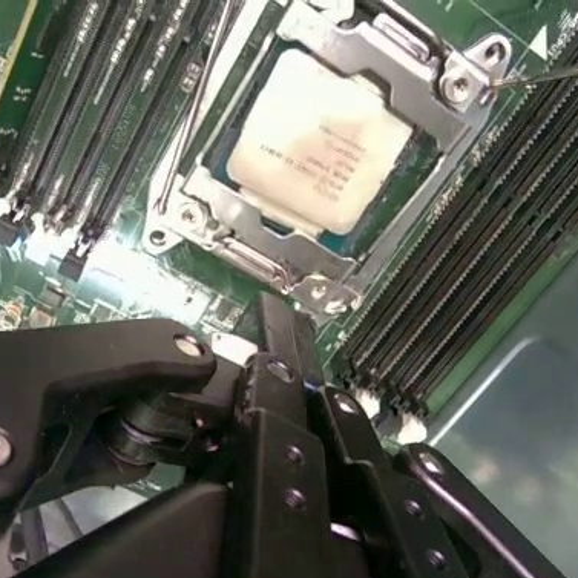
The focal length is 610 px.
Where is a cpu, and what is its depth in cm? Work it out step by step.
Location: (319, 144)
Opposite edges: (252, 108), (384, 182)
Size in pixels = sqrt((384 - 252)^2 + (182 - 108)^2) = 151 px
Physical size ≈ 4.4 cm
Depth = focal length * physical size / size in pixels = 610 * 4.4 / 151 = 17.8 cm
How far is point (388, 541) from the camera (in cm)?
9.0
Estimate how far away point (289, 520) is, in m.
0.080
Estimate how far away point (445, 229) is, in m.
0.190
